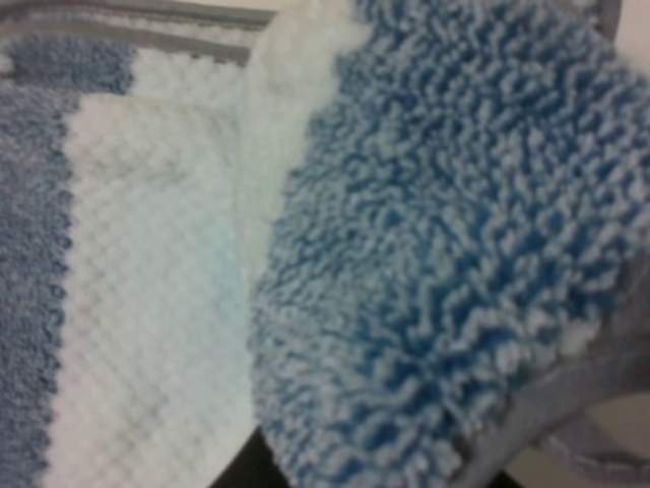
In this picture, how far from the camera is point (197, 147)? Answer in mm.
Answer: 215 mm
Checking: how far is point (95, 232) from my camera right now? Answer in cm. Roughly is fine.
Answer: 22 cm
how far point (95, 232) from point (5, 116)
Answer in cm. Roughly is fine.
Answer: 5 cm
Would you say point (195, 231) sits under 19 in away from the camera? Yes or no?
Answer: Yes
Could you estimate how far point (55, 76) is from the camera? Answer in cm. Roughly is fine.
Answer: 22 cm
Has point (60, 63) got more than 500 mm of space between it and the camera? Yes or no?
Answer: No
